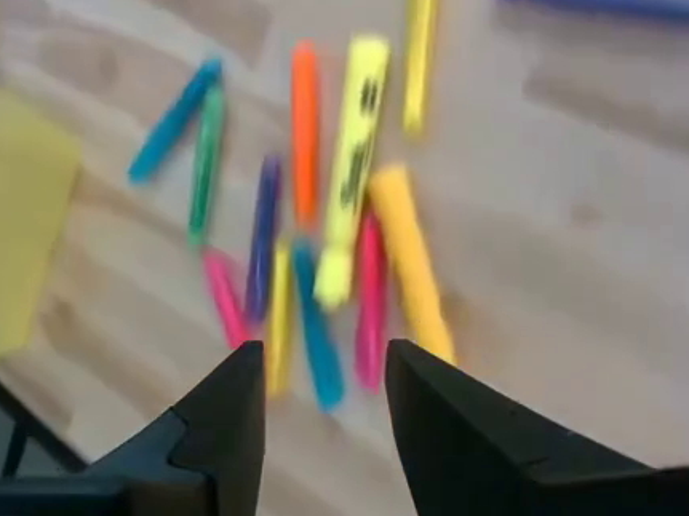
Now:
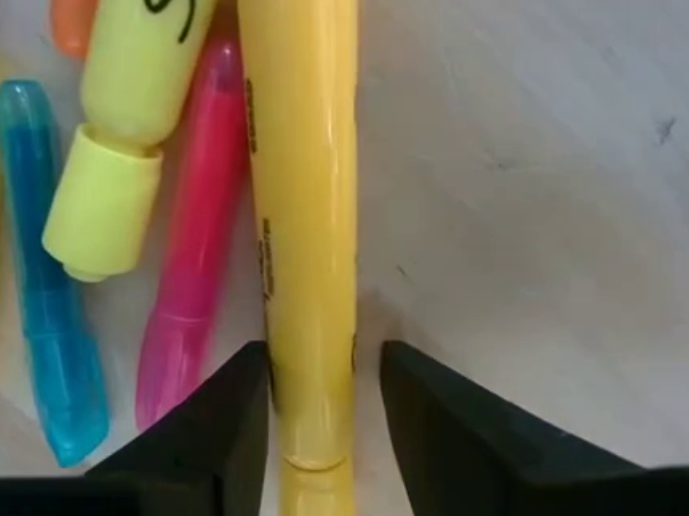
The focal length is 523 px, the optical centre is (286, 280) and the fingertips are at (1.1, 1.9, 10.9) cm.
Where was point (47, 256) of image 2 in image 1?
[313, 302]
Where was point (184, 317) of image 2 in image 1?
[372, 324]
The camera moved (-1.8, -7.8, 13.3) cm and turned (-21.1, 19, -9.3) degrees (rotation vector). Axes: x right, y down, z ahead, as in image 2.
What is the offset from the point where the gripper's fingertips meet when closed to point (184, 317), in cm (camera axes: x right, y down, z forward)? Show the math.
Match in image 1: (372, 324)
Lens distortion: small
With the camera's turn undone = (372, 324) rotated by (21.1, -19, 9.3) degrees = (203, 125)
Shift in y = 125 − 317 = -192 px
Pixels from centre = 125 − 280 = -155 px
Depth = (focal length × move down − pixels from centre × move ahead) ÷ shift = (523 × (-7.8) − (-155) × 13.3) ÷ (-192) = (-4079.4 − (-2061.5)) ÷ (-192) = -2017.9 ÷ (-192) = 10.5 cm
Right of the camera = (x − centre x) × depth ÷ focal length = (184 − 286) × 10.5 ÷ 523 = -2.0 cm
Down from the camera = (y − centre y) × depth ÷ focal length = (317 − 280) × 10.5 ÷ 523 = 0.7 cm
Offset = (right, down, depth) − fingertips = (-2.0, 0.7, 10.5) − (1.1, 1.9, 10.9) = (-3.1, -1.2, -0.4) cm
Would the fingertips close on that exact spot? maybe
